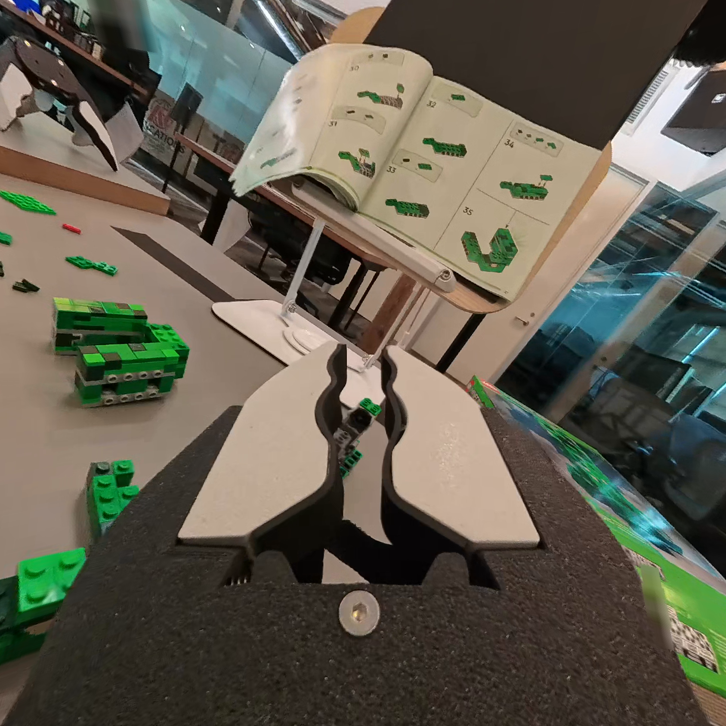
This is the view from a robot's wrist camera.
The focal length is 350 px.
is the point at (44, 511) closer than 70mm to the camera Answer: no
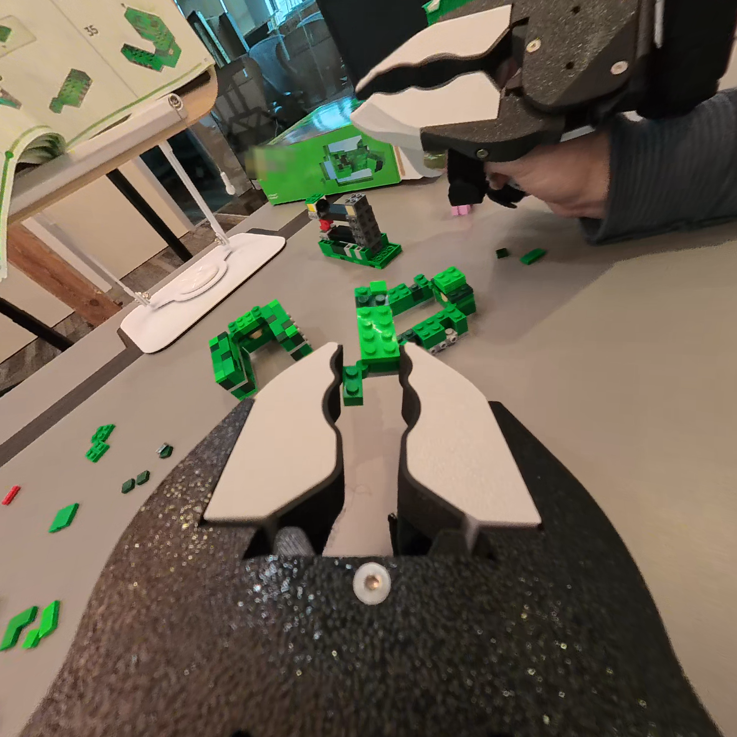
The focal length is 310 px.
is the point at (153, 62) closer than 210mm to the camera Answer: no
